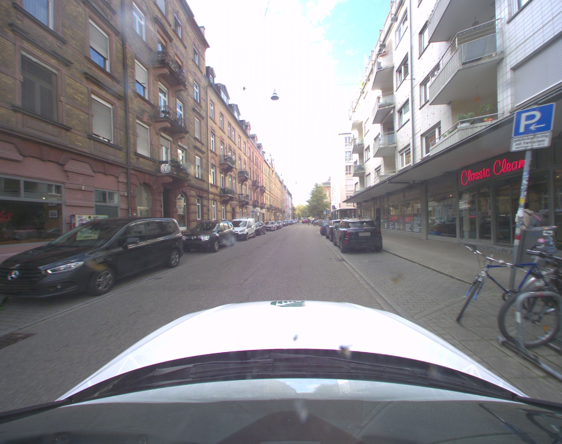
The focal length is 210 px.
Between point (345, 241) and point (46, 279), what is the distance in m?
8.75

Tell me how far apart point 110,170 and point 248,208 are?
24.4 meters

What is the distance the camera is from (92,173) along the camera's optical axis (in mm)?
9418

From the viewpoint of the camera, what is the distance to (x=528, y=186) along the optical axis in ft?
23.3

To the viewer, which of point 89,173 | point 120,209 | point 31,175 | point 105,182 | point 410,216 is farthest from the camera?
point 410,216

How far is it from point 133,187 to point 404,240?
15.6 meters

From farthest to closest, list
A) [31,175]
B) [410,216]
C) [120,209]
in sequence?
[410,216]
[120,209]
[31,175]

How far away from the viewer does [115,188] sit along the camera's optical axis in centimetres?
1070

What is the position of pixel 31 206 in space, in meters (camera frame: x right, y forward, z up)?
(-11.12, 9.22, 0.63)

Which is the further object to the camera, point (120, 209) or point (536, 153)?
point (120, 209)

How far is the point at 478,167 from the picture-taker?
8157 millimetres

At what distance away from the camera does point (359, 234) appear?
9.21 metres

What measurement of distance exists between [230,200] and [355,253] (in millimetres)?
19112

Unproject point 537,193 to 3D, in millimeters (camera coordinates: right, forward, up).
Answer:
(12460, 10366, 1309)

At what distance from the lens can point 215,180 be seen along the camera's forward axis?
2268 centimetres

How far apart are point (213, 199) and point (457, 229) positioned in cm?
2016

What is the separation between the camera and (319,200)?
62770 millimetres

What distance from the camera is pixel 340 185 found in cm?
4131

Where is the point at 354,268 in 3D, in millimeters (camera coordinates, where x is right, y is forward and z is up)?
(2180, 6575, -1469)

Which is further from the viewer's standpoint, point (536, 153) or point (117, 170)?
point (117, 170)

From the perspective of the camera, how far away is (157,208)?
13325mm

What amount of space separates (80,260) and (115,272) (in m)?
0.95

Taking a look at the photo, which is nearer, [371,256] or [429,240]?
[371,256]
